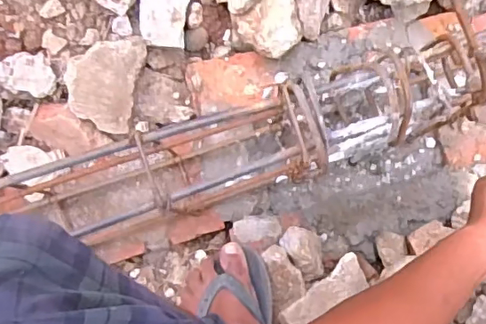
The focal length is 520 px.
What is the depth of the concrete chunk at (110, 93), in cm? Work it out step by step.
Endpoints: (112, 40), (112, 136)
Physical size ≈ 12.2 cm
Size in pixels = 136 - 40 = 96 px
Depth = focal length * physical size / size in pixels = 520 * 12.2 / 96 = 66.1 cm
